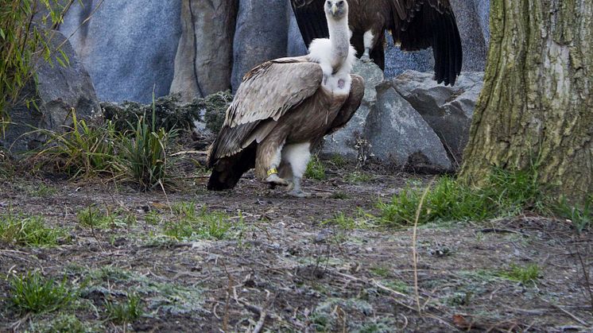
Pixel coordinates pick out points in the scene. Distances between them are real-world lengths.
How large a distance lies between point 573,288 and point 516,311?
64 cm

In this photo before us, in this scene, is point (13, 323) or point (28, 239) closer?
point (13, 323)

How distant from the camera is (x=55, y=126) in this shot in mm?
14344

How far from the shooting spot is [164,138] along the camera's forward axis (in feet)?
43.7

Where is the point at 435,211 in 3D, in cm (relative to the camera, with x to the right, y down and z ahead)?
(72, 23, 907)

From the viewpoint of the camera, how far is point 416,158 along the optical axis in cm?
1717

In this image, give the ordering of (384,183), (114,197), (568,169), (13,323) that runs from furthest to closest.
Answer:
(384,183), (114,197), (568,169), (13,323)

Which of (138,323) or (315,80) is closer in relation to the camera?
(138,323)

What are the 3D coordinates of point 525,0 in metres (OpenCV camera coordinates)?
(1.20, -0.87, 9.15)

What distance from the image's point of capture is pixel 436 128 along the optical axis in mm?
18094

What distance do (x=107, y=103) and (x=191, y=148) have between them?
0.99 meters

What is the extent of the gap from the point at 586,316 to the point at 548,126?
2.71m

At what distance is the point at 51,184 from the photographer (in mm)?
12883

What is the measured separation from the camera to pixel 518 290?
271 inches

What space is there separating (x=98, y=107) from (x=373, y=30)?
4424mm

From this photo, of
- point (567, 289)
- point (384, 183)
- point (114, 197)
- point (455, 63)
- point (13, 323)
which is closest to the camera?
point (13, 323)

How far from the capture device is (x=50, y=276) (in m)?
6.59

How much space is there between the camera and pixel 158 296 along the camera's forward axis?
636cm

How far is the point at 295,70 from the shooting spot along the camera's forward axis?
12094mm

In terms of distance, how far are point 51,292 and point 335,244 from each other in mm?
2219

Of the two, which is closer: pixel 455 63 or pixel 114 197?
pixel 114 197

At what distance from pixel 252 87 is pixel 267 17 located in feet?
40.1

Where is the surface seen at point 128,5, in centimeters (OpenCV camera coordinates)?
(-258, -247, 2684)
